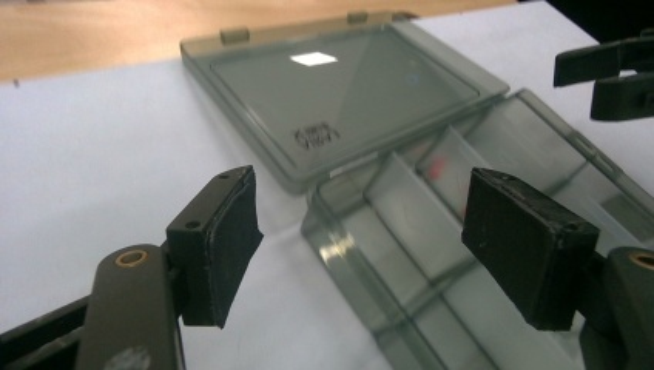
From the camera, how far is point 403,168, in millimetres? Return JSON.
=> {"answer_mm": 165}
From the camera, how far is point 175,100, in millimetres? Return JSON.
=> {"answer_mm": 201}
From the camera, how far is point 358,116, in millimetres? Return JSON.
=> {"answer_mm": 237}
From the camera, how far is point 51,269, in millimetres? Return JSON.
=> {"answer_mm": 137}
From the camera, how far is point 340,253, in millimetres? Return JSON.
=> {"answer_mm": 141}
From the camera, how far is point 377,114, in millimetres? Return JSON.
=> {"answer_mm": 243}
